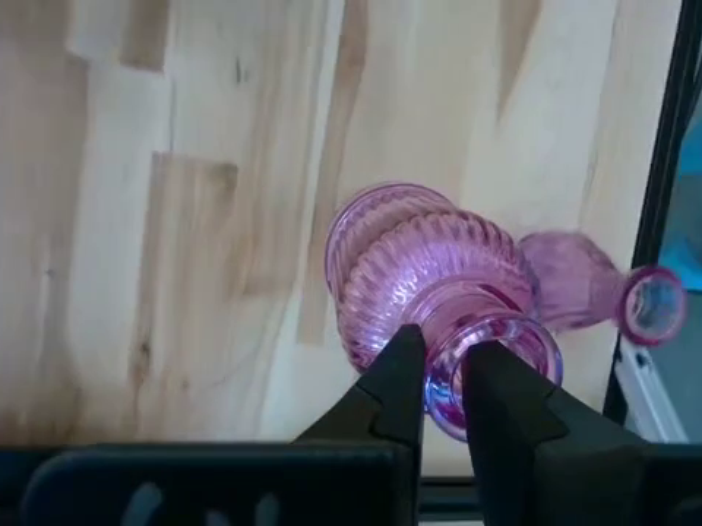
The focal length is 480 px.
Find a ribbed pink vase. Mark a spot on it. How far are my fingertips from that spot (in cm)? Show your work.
Where the fingertips would meet: at (447, 349), depth ≈ 11.0 cm
Ribbed pink vase: at (427, 269), depth ≈ 12.4 cm
Ahead = object depth - fingertip depth = 12.4 - 11.0 = 1.4 cm
Right of the fingertips ≈ -0.4 cm
Down from the fingertips ≈ -1.8 cm
Straight-line distance = √(ahead² + right² + down²) = √(1.4² + (-0.4)² + (-1.8)²) = 2.3 cm
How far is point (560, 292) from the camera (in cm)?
25.7
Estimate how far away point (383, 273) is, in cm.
12.7
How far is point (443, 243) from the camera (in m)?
0.128
